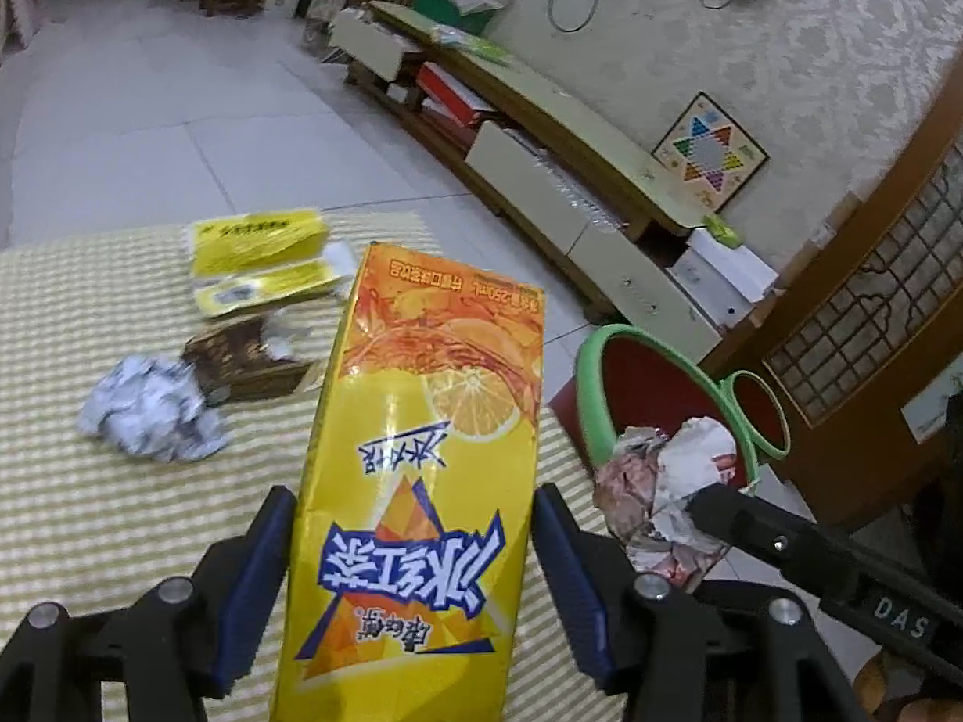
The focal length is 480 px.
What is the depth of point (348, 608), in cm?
9.3
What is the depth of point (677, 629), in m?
0.062
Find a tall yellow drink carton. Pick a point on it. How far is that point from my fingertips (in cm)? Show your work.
Where the fingertips would meet: at (414, 497), depth ≈ 13.1 cm
Tall yellow drink carton: at (419, 508), depth ≈ 10.6 cm
Forward = object depth - fingertip depth = 10.6 - 13.1 = -2.5 cm
Right of the fingertips ≈ 0.1 cm
Down from the fingertips ≈ -0.4 cm
Distance = sqrt(forward^2 + right^2 + down^2) = sqrt((-2.5)^2 + 0.1^2 + (-0.4)^2) = 2.5 cm
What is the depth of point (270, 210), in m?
1.159
